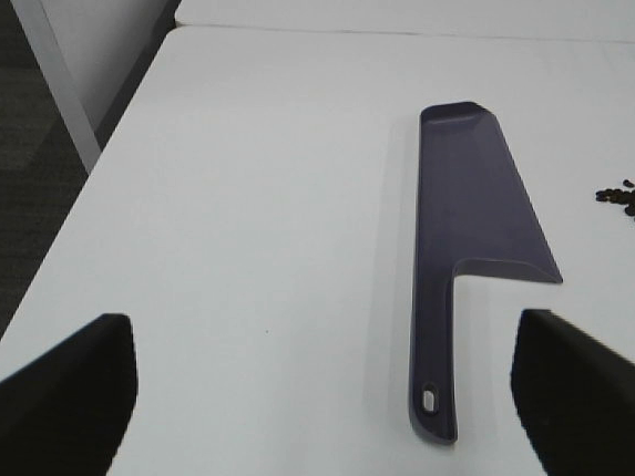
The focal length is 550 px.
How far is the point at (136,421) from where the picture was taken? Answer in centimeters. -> 37.8 centimeters
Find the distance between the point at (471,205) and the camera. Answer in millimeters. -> 479 millimeters
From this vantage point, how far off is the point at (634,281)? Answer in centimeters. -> 43.4 centimeters
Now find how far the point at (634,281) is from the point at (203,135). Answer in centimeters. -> 40.4 centimeters
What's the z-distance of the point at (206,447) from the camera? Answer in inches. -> 14.4 inches
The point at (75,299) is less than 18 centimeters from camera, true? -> nope
